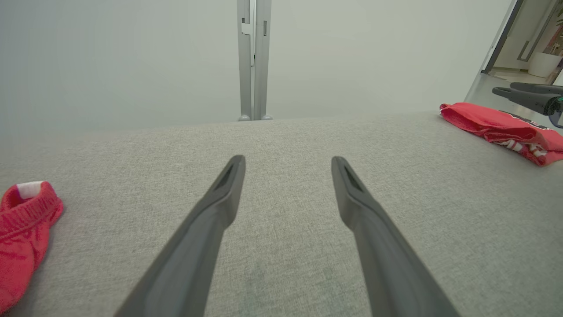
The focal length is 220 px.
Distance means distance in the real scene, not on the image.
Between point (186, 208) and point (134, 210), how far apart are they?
42 mm

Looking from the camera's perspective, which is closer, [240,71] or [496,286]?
[496,286]

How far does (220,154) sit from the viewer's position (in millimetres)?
253

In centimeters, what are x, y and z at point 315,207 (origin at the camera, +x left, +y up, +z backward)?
(-3.0, -5.0, -19.2)

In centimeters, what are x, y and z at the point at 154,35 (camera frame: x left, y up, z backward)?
(30.2, 27.6, -49.5)

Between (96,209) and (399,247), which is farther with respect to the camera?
(96,209)

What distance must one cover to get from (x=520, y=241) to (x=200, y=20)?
65.9 cm

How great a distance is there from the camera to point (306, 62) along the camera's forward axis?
636 millimetres

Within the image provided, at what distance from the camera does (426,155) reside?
0.939 feet

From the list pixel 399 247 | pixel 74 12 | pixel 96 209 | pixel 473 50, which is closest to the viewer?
pixel 399 247

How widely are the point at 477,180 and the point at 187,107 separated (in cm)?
63.9

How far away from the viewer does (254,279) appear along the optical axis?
0.456 ft

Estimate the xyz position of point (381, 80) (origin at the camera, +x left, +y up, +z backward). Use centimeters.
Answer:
(-35.4, 25.4, -75.8)

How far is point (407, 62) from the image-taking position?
2.467 ft

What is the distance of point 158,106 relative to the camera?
58.2cm

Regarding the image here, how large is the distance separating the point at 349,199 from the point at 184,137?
0.864 ft

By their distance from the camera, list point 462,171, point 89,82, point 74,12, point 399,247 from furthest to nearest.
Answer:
point 89,82, point 74,12, point 462,171, point 399,247

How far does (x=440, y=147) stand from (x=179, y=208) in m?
0.350

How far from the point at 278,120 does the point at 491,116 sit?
15.36 inches

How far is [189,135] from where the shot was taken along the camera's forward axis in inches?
11.51

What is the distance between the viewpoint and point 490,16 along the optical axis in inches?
29.93

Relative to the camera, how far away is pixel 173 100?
586 millimetres
